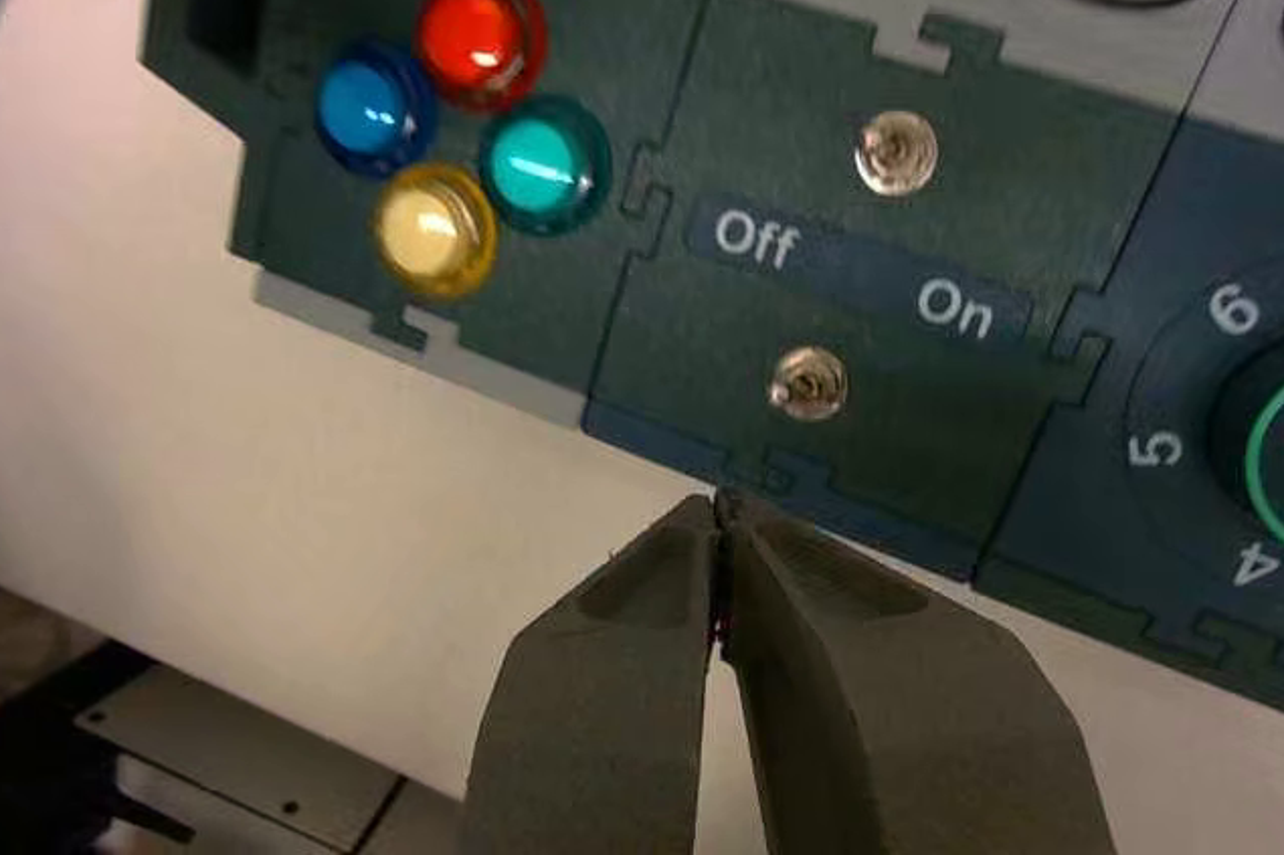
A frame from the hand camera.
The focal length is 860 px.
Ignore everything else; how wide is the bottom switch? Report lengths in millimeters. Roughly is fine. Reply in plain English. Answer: Side to side, the width of the bottom switch is about 17 mm.
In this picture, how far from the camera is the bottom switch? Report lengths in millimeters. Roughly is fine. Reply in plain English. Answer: The bottom switch lies at roughly 198 mm from the camera.
